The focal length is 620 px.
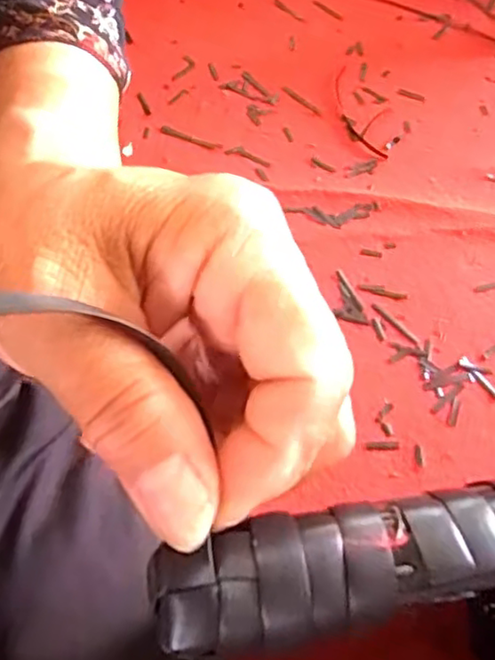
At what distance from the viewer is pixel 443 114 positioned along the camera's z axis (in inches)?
39.39

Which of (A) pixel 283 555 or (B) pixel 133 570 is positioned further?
(B) pixel 133 570

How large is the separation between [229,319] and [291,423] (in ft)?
0.08

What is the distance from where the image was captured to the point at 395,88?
3.354 ft

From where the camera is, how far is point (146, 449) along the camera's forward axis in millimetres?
126

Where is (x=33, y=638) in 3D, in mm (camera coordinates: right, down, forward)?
(-80, 111, 270)

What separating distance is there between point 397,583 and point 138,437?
0.06 metres

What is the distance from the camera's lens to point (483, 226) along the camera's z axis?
2.977 feet

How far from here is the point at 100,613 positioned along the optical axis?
0.928ft

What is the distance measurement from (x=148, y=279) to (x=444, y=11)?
123.0 cm

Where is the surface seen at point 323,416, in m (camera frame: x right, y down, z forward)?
(0.015, 0.015, 0.127)

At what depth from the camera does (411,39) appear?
107.0cm

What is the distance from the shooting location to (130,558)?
0.30 metres

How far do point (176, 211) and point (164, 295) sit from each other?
0.058 feet

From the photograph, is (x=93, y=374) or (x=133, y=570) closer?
(x=93, y=374)

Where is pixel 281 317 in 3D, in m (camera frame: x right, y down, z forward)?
(0.007, -0.004, 0.124)

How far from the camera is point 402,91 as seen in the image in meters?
1.02

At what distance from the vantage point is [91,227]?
0.13 m

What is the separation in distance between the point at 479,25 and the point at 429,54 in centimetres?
14.5
